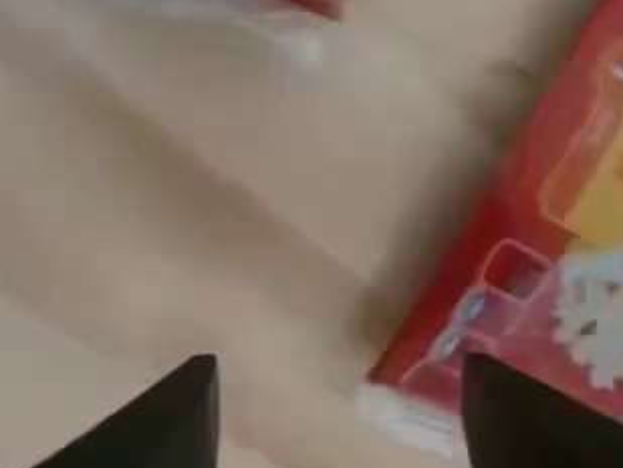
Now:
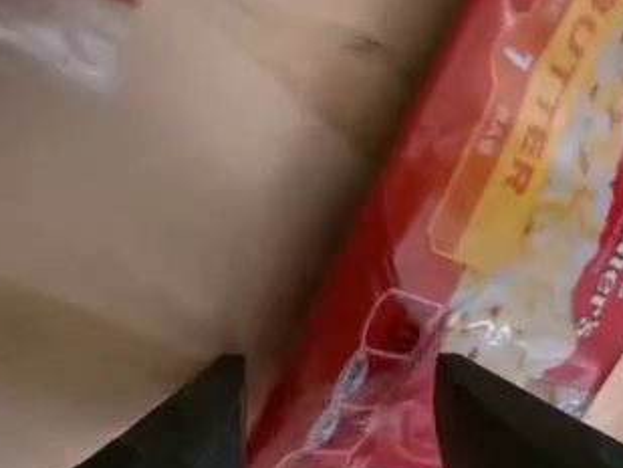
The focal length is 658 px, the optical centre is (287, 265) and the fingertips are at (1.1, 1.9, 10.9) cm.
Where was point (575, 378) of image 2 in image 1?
out of view
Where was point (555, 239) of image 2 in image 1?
out of view
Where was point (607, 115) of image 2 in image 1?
out of view
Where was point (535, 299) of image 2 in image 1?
out of view
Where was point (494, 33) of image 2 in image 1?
[599, 53]
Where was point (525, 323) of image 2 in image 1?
out of view
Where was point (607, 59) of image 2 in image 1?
out of view
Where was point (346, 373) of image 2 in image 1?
[465, 301]
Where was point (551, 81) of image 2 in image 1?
out of view
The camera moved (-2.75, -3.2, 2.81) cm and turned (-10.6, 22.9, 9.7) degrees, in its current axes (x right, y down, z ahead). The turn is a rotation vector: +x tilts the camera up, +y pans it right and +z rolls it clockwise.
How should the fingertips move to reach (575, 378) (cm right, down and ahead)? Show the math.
Match in image 1: out of view, so can't triangulate
Estimated depth ≈ 14.5 cm
Right of the camera = (x − centre x) × depth ÷ focal length = (575 − 287) × 14.5 ÷ 658 = 6.3 cm
Down from the camera = (y − centre y) × depth ÷ focal length = (378 − 265) × 14.5 ÷ 658 = 2.5 cm
Offset = (right, down, depth) − fingertips = (6.3, 2.5, 14.5) − (1.1, 1.9, 10.9) = (5.2, 0.6, 3.6) cm
Between the fingers? no
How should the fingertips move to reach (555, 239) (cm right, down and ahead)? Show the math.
Match in image 1: out of view, so can't triangulate
Estimated depth ≈ 11.9 cm
Right of the camera = (x − centre x) × depth ÷ focal length = (555 − 287) × 11.9 ÷ 658 = 4.8 cm
Down from the camera = (y − centre y) × depth ÷ focal length = (239 − 265) × 11.9 ÷ 658 = -0.5 cm
Offset = (right, down, depth) − fingertips = (4.8, -0.5, 11.9) − (1.1, 1.9, 10.9) = (3.7, -2.4, 1.0) cm
Between the fingers? no
